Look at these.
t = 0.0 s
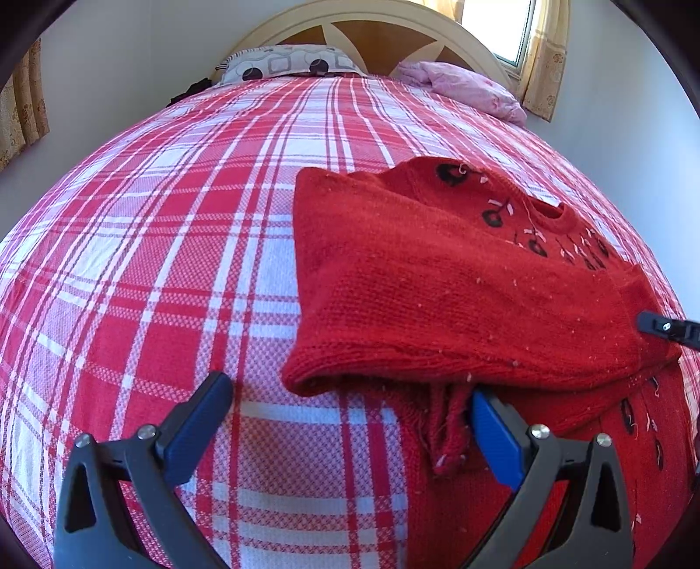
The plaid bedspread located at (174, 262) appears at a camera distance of 6 inches.
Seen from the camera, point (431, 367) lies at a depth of 3 inches.
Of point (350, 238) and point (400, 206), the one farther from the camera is point (400, 206).
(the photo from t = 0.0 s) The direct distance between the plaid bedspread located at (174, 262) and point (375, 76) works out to 55 inches.
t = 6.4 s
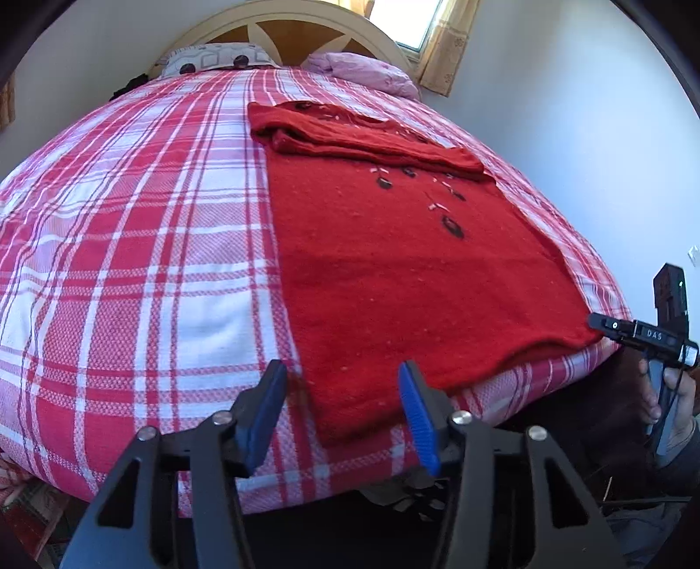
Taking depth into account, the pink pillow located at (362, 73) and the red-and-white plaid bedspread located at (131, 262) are 57 inches apart.
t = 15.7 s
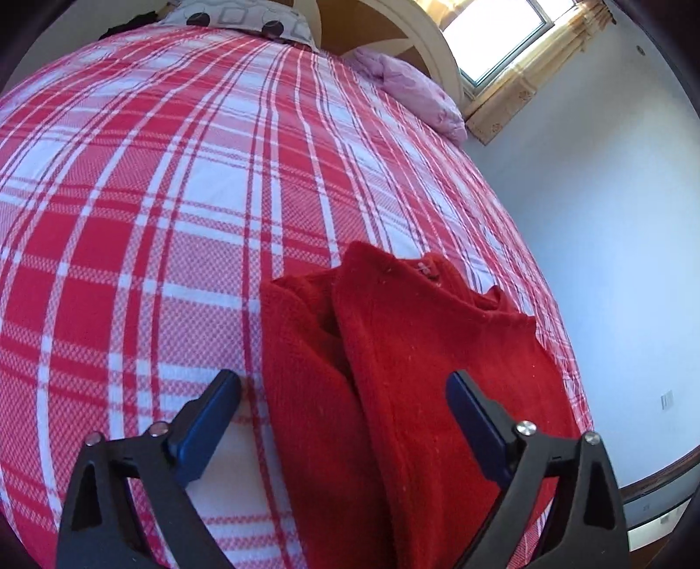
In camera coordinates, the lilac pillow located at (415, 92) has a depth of 31 inches.
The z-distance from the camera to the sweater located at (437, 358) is 7 inches.
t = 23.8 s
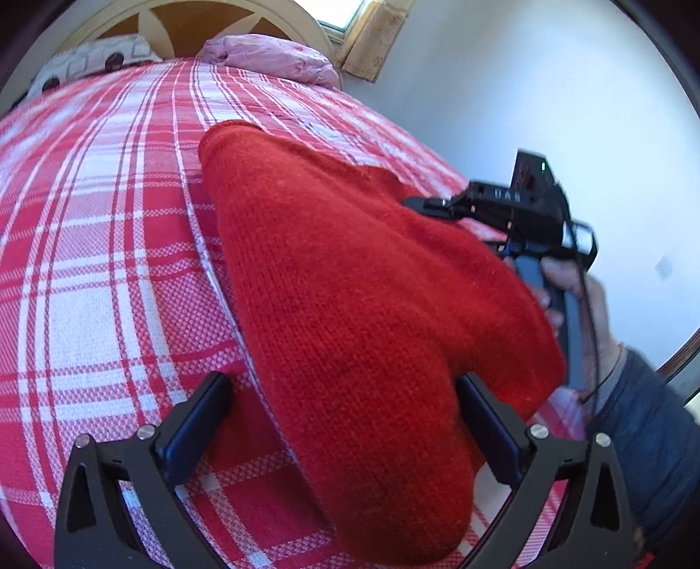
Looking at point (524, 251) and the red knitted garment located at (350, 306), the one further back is point (524, 251).
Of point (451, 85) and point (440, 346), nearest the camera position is point (440, 346).
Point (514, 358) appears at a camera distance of 5 inches.
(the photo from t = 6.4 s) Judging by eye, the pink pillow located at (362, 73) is 40 inches from the camera.
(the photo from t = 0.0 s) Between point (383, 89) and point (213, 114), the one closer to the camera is point (213, 114).
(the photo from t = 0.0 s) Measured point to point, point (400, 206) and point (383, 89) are 33 inches apart.
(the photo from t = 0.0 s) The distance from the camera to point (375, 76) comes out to 39 inches.
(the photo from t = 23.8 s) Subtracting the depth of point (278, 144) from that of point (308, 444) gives -4 inches.
